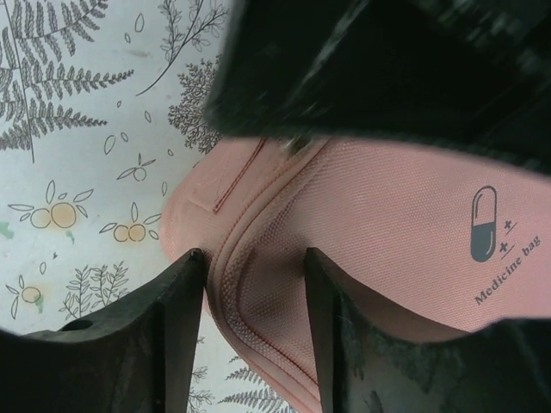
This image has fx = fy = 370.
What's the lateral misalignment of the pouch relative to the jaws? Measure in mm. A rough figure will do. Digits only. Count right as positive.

100

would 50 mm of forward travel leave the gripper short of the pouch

No.

